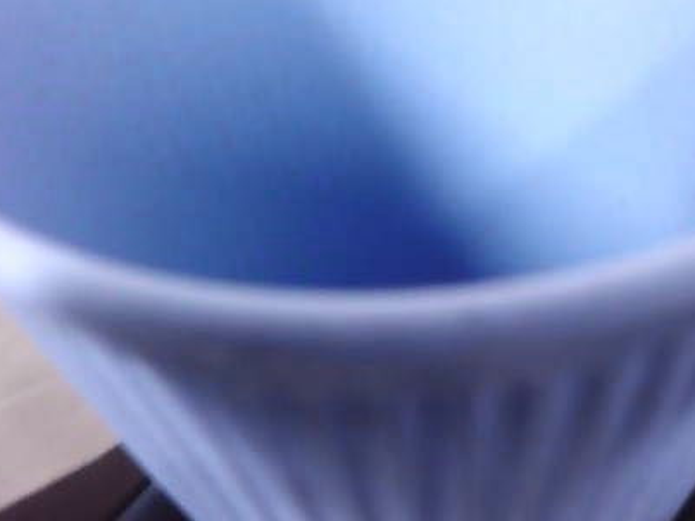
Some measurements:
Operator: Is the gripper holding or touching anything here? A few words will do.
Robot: Can't tell; no gripper clearly visible
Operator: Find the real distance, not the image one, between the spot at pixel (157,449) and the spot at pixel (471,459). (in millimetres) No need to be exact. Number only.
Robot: 28
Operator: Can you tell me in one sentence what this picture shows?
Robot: It is a blurry close-up of a ribbed, cup-like container with a blue inside, with a bit of a light brown surface visible at the lower left.
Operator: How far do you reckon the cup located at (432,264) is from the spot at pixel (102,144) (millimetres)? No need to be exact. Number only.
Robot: 61
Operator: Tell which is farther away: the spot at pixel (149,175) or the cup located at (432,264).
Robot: cup located at (432,264)
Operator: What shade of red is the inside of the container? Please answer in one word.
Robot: Blue
